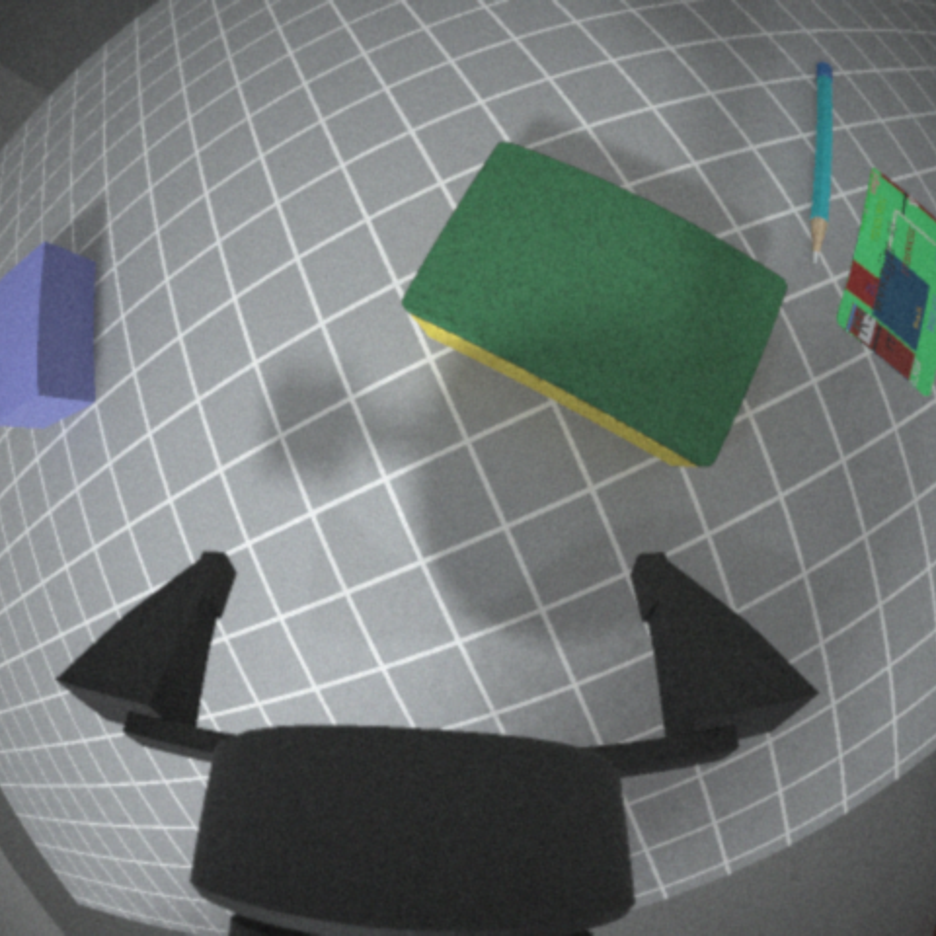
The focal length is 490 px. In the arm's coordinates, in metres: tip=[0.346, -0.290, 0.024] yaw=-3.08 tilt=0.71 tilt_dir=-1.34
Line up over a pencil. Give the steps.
Pencil: at (821, 156)
Spot straight below the gripper: (449, 547)
Error right in the image ≈ 0.145 m
Error up in the image ≈ 0.145 m
Image right, in the arm's axes = (cos(yaw), sin(yaw)) = (cos(-3.08), sin(-3.08)) = (-0.998, -0.062)
Image up, in the arm's axes = (-sin(yaw), cos(yaw)) = (0.062, -0.998)
Move = error right × image right + error up × image up = 0.145 × (-0.998, -0.062) + 0.145 × (0.062, -0.998) = (-0.136, -0.154) m
Goal = tip + move = (0.346, -0.290) + (-0.136, -0.154) = (0.210, -0.444) m
Distance to move = √((-0.136)² + (-0.154)²) = 0.205 m
Lined up already (within 0.02 m)? 0.205 ≥ 0.02, so no
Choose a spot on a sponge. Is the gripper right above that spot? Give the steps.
Sponge: at (599, 303)
Spot straight below the gripper: (449, 547)
Error right in the image ≈ 0.044 m
Error up in the image ≈ 0.068 m
Image right, in the arm's axes = (cos(yaw), sin(yaw)) = (cos(-3.08), sin(-3.08)) = (-0.998, -0.062)
Image up, in the arm's axes = (-sin(yaw), cos(yaw)) = (0.062, -0.998)
Move = error right × image right + error up × image up = 0.044 × (-0.998, -0.062) + 0.068 × (0.062, -0.998) = (-0.040, -0.071) m
Goal = tip + move = (0.346, -0.290) + (-0.040, -0.071) = (0.306, -0.361) m
Distance to move = √((-0.040)² + (-0.071)²) = 0.081 m
Lined up (within 0.02 m)? 0.081 ≥ 0.02, so no
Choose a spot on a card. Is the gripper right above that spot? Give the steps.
Card: at (899, 281)
Spot straight below the gripper: (449, 547)
Error right in the image ≈ 0.177 m
Error up in the image ≈ 0.098 m
Image right, in the arm's axes = (cos(yaw), sin(yaw)) = (cos(-3.08), sin(-3.08)) = (-0.998, -0.062)
Image up, in the arm's axes = (-sin(yaw), cos(yaw)) = (0.062, -0.998)
Move = error right × image right + error up × image up = 0.177 × (-0.998, -0.062) + 0.098 × (0.062, -0.998) = (-0.171, -0.109) m
Goal = tip + move = (0.346, -0.290) + (-0.171, -0.109) = (0.175, -0.399) m
Distance to move = √((-0.171)² + (-0.109)²) = 0.203 m
Lined up (within 0.02 m)? 0.203 ≥ 0.02, so no
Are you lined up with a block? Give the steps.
Block: at (43, 340)
Spot straight below the gripper: (449, 547)
Error right in the image ≈ -0.170 m
Error up in the image ≈ 0.081 m
Image right, in the arm's axes = (cos(yaw), sin(yaw)) = (cos(-3.08), sin(-3.08)) = (-0.998, -0.062)
Image up, in the arm's axes = (-sin(yaw), cos(yaw)) = (0.062, -0.998)
Move = error right × image right + error up × image up = -0.170 × (-0.998, -0.062) + 0.081 × (0.062, -0.998) = (0.175, -0.070) m
Goal = tip + move = (0.346, -0.290) + (0.175, -0.070) = (0.521, -0.360) m
Distance to move = √(0.175² + (-0.070)²) = 0.188 m
Lined up (within 0.02 m)? 0.188 ≥ 0.02, so no
